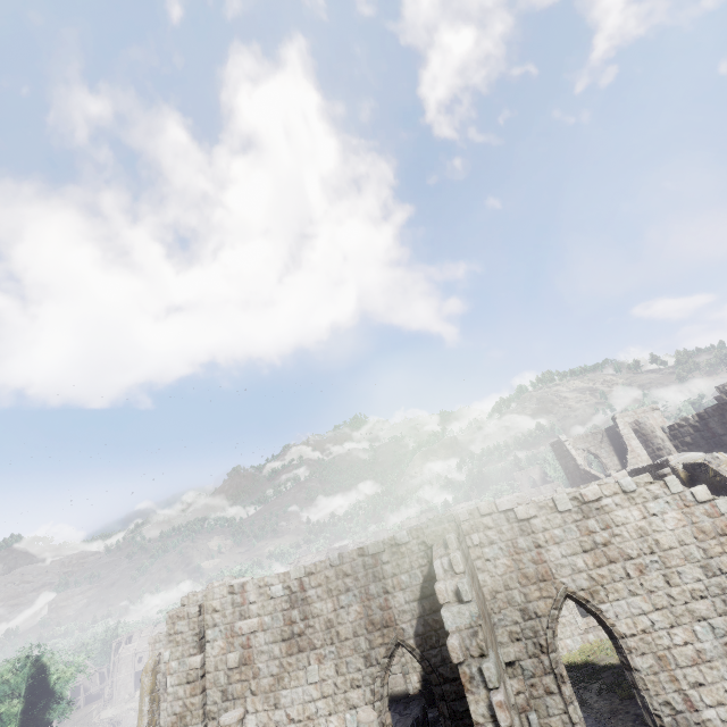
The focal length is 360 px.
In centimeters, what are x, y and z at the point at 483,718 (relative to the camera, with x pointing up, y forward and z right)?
(-610, 624, 206)

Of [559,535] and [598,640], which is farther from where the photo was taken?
[598,640]

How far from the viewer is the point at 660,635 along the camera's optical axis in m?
9.70

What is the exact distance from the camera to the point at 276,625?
12320mm

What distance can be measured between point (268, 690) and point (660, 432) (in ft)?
74.2

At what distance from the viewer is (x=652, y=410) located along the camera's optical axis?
28.3m

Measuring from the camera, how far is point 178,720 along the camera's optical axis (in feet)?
38.2

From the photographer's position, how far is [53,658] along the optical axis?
27875 millimetres

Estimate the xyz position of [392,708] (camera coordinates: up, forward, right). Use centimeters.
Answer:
(-1614, 1702, 136)

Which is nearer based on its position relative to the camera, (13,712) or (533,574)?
(533,574)

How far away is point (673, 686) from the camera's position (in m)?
9.30

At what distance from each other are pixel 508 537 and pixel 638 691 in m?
4.52

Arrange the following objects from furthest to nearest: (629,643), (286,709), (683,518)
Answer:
1. (286,709)
2. (683,518)
3. (629,643)

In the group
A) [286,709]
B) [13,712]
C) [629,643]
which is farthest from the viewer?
[13,712]

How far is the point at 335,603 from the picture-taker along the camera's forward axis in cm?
1212

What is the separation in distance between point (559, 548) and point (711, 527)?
4048mm

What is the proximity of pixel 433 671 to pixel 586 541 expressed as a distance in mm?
5930

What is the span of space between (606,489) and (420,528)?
5.93 meters

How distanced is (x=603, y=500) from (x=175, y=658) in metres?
15.0

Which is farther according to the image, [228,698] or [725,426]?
[725,426]

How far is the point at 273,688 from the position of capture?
1161cm

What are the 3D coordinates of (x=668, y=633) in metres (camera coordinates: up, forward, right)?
(-7.18, 9.68, 8.12)

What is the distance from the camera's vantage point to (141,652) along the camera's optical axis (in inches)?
2621
